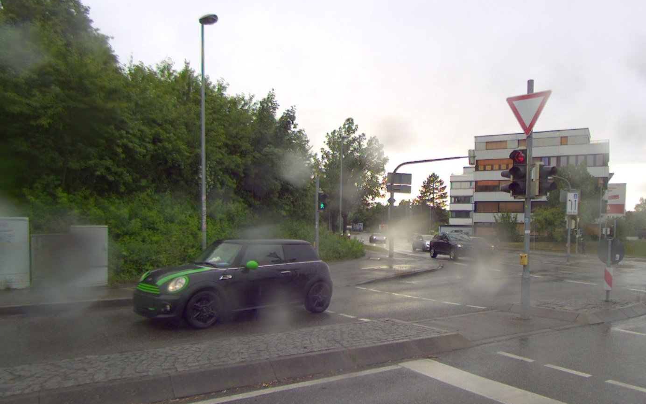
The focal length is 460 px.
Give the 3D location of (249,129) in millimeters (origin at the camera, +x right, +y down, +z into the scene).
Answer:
(-3514, -3341, 22947)

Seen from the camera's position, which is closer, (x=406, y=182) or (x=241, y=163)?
(x=241, y=163)

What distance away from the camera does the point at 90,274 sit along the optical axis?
38.3 feet

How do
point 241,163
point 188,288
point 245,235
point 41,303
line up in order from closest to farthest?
point 188,288, point 41,303, point 245,235, point 241,163

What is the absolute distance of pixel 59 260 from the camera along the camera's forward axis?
11244 mm

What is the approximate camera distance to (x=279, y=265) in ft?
27.7

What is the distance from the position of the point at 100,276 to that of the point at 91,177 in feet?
18.7

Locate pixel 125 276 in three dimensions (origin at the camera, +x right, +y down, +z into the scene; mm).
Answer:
(-5321, 1947, 12726)

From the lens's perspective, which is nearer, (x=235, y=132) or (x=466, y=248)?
(x=235, y=132)

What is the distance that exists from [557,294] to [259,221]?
540 inches

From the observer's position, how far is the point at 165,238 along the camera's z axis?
47.7 ft

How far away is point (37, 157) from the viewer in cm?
1414

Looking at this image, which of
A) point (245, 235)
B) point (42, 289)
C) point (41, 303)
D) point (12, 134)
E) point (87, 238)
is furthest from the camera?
point (245, 235)

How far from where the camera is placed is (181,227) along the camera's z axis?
1613 centimetres

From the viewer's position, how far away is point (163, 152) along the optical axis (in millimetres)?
17692

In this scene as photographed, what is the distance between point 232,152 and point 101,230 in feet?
28.2

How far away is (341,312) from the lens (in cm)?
873

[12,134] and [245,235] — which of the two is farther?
[245,235]

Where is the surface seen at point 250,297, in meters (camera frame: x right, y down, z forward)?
(-1.24, 1.59, 8.00)

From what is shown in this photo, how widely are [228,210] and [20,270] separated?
9.99 meters

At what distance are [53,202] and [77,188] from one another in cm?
86

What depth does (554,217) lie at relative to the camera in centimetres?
5580

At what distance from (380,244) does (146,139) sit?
913 inches
